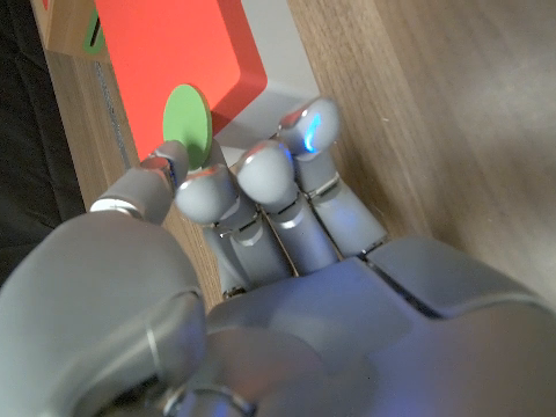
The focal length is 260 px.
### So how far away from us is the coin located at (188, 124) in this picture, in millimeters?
135 mm

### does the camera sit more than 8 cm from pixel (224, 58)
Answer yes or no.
yes

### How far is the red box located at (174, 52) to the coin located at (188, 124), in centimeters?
4.8 cm

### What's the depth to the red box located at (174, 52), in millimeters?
150 mm

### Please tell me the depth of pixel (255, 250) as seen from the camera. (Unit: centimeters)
9.7 cm

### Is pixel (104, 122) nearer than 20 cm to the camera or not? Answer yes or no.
no

